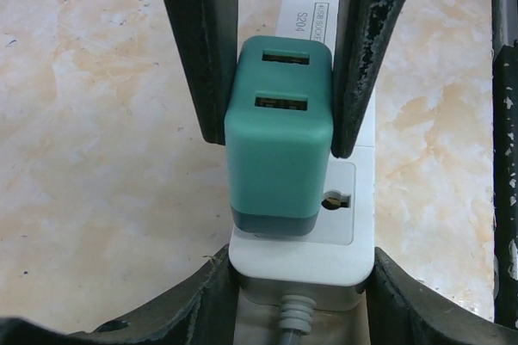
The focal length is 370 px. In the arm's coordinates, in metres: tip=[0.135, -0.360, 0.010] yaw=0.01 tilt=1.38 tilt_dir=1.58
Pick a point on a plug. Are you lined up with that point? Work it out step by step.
Plug: pixel (279, 122)
Spot straight below the gripper: (302, 254)
Offset right in the picture ≈ -0.006 m
Offset up in the picture ≈ 0.002 m
Picture right, in the arm's axes = (cos(yaw), sin(yaw)) = (cos(0.01), sin(0.01)) = (1.000, 0.010)
Picture up, in the arm's axes = (-sin(yaw), cos(yaw)) = (-0.010, 1.000)
Move = offset right × picture right + offset up × picture up = -0.006 × (1.000, 0.010) + 0.002 × (-0.010, 1.000) = (-0.006, 0.002) m
Target = tip + move = (0.135, -0.360) + (-0.006, 0.002) = (0.129, -0.358) m
Distance to move = √((-0.006)² + 0.002²) = 0.006 m
Lined up (within 0.02 m)? 0.006 < 0.02, so yes
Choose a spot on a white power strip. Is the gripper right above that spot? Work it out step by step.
White power strip: pixel (315, 266)
Spot straight below the gripper: (302, 254)
Offset right in the picture ≈ 0.004 m
Offset up in the picture ≈ -0.015 m
Picture right, in the arm's axes = (cos(yaw), sin(yaw)) = (cos(0.01), sin(0.01)) = (1.000, 0.010)
Picture up, in the arm's axes = (-sin(yaw), cos(yaw)) = (-0.010, 1.000)
Move = offset right × picture right + offset up × picture up = 0.004 × (1.000, 0.010) + (-0.015) × (-0.010, 1.000) = (0.004, -0.015) m
Target = tip + move = (0.135, -0.360) + (0.004, -0.015) = (0.139, -0.375) m
Distance to move = √(0.004² + (-0.015)²) = 0.016 m
Lined up (within 0.02 m)? 0.016 < 0.02, so yes
